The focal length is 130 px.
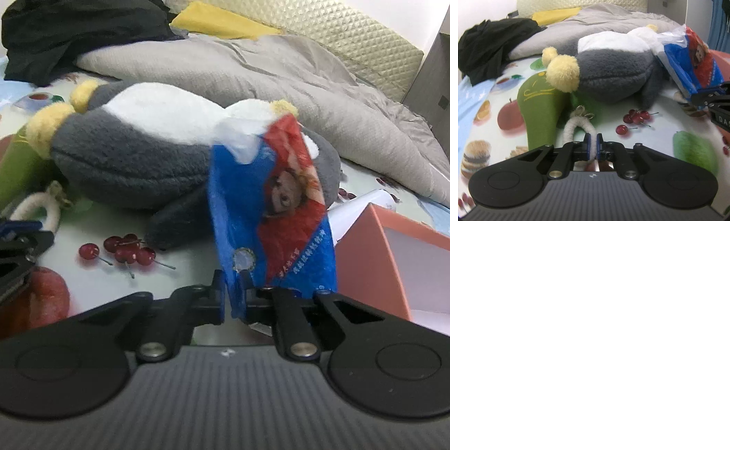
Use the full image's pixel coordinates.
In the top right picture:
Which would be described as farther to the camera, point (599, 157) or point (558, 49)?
point (558, 49)

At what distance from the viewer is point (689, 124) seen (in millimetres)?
180

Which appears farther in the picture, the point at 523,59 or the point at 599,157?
the point at 523,59

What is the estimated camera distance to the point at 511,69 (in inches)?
14.10

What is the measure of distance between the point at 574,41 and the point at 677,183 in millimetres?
254

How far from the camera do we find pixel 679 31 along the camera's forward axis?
138 millimetres

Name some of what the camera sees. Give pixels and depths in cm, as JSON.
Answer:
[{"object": "fruit-print sheet", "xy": [644, 135], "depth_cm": 17.7}, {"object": "green felt gourd-shaped toy", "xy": [540, 109], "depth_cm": 16.7}]

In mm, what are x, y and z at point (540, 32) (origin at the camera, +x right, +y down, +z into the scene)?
(-251, -346, 484)

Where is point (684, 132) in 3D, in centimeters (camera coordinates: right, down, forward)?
(15.2, 4.2, 17.1)

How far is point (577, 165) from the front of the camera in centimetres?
14.8

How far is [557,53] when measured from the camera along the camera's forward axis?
0.704 feet

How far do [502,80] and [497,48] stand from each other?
0.163 metres

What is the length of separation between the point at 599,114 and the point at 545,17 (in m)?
1.531

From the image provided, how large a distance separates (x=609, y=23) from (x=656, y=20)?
256 millimetres

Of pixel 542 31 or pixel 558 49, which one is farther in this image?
pixel 542 31

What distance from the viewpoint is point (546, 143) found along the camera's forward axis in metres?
0.141

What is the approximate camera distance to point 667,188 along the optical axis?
43 mm

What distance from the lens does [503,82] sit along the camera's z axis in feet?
1.001
